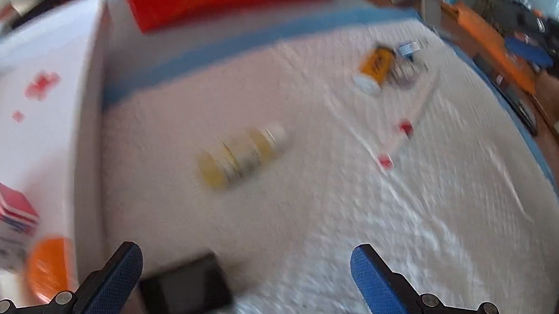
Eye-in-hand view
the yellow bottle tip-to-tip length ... 5.6 cm
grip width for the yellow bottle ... 2.2 cm
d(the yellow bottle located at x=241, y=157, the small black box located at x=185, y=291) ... 7.6 cm
